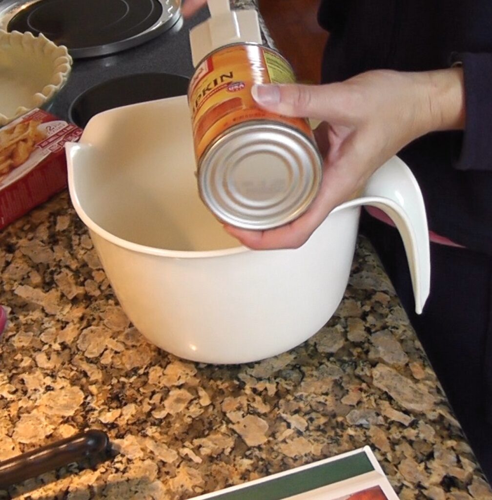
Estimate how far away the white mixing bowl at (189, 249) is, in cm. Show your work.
Opposite edges: (77, 215), (426, 217)
Real size ≈ 33.4 cm
Size in pixels = √((426 - 77)² + (217 - 215)²) = 349 px
Focal length ≈ 620 px
Depth = focal length · real size / size in pixels = 620 · 33.4 / 349 = 59.3 cm
